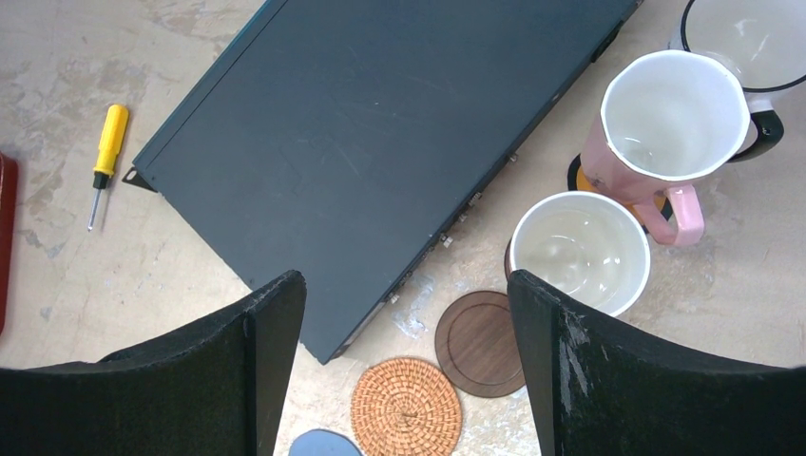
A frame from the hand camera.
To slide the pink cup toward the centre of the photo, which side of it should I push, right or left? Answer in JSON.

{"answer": "right"}

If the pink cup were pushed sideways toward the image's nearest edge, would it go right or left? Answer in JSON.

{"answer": "right"}

